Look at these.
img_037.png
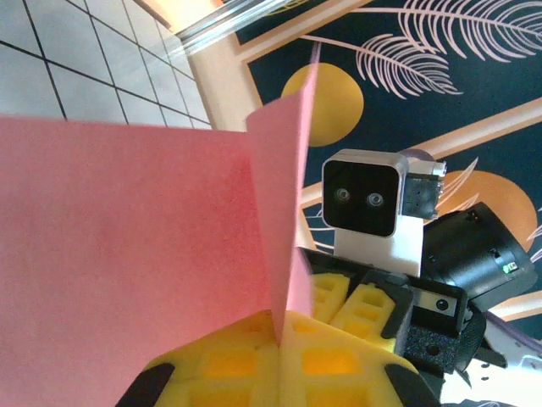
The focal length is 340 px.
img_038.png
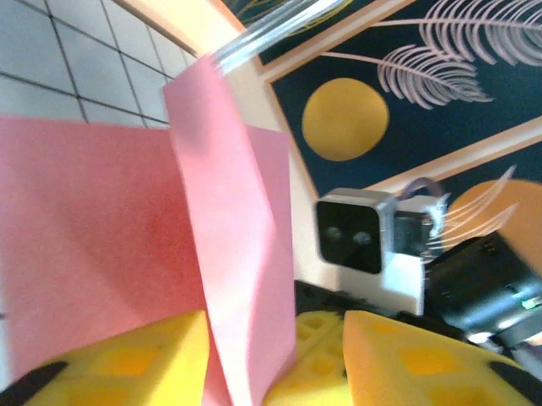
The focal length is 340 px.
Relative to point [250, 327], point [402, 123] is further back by 22.4 in.
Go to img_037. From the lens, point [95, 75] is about 15.5 in away.
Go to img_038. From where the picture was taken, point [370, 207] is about 6.9 in away.
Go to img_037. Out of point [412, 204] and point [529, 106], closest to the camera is point [412, 204].
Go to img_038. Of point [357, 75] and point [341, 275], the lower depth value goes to point [341, 275].
